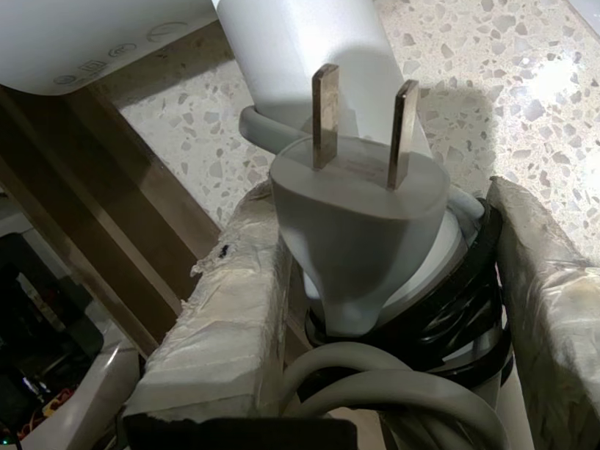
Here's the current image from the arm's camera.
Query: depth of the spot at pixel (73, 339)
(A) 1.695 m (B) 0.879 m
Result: (B) 0.879 m
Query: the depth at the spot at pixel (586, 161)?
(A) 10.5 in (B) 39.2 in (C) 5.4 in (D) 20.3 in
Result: (C) 5.4 in
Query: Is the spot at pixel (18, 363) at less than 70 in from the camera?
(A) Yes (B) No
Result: (A) Yes
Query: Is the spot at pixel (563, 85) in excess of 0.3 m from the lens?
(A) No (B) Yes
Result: (A) No
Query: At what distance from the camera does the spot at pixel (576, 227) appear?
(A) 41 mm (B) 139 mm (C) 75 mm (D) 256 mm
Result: (B) 139 mm
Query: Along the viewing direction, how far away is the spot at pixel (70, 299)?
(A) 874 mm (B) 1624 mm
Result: (A) 874 mm
